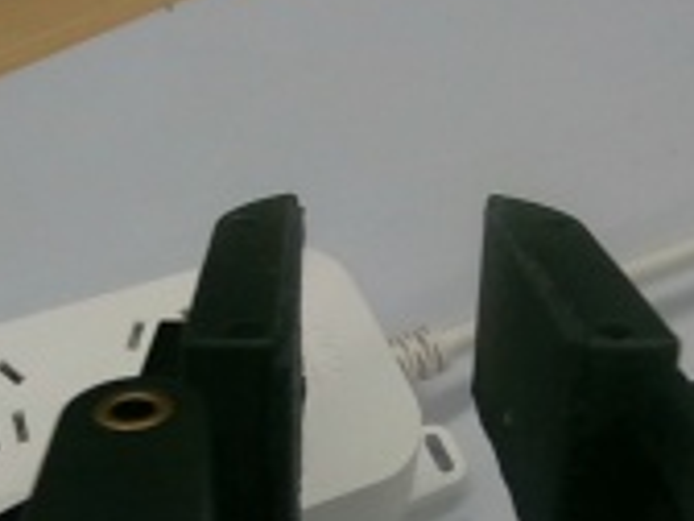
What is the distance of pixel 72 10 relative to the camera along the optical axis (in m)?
0.362

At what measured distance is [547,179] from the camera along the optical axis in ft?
0.939

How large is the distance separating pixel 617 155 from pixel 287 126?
0.108 m

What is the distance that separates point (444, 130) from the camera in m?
0.299

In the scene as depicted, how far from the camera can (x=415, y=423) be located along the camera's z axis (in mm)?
190

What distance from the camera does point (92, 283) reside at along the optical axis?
0.829 ft

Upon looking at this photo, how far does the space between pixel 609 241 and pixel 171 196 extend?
5.23 inches

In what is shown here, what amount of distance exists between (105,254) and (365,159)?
0.285 ft

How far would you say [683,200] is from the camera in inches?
11.15

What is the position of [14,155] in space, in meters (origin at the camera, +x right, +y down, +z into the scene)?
(-0.105, -0.033, 0.283)

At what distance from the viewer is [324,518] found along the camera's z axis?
0.184 m

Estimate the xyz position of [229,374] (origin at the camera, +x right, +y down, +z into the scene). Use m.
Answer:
(-0.011, 0.010, 0.081)

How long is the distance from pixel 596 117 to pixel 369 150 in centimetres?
7.9

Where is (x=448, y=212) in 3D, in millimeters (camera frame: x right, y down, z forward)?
(31, -14, 276)

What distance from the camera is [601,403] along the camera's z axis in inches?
3.14

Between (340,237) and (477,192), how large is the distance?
0.153ft

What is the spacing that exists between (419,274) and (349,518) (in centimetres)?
8.9

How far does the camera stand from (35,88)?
0.304 meters
